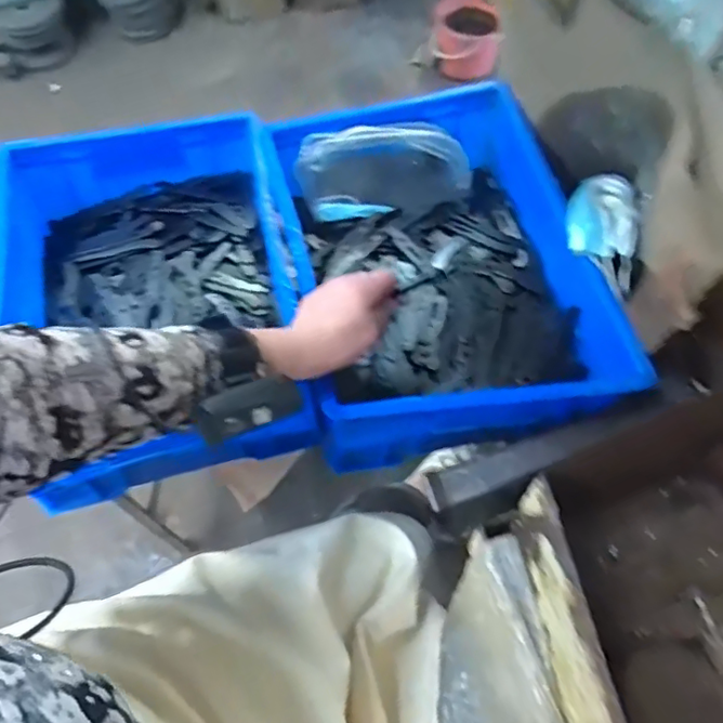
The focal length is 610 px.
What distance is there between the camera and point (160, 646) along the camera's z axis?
17.12 inches

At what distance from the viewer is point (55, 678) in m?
0.217

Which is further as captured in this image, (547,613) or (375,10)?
(375,10)

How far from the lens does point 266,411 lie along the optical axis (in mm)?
422

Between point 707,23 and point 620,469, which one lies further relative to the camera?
point 620,469

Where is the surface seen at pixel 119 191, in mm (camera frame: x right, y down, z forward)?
(-303, -213, 764)

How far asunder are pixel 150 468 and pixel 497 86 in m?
0.583

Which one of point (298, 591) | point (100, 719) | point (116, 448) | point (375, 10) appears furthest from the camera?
point (375, 10)

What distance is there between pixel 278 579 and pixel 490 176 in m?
0.587

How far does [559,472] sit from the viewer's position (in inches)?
22.65

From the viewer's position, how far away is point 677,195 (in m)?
0.457

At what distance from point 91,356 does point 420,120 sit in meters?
0.539

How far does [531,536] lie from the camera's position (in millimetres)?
455

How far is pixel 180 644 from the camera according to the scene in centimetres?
43.9

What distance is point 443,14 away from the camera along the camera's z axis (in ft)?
6.347

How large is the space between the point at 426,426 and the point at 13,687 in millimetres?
400

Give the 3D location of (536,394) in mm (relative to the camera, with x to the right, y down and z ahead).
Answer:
(156, 29, 544)

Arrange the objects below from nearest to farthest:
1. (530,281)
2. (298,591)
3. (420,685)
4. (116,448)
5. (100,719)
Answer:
(100,719) < (116,448) < (298,591) < (420,685) < (530,281)

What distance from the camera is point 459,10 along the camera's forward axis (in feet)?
6.257

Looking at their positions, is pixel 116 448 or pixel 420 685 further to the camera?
pixel 420 685

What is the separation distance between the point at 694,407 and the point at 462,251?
0.959 feet

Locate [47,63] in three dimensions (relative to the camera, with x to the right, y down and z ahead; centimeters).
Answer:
(-99.5, -94.4, 193.4)
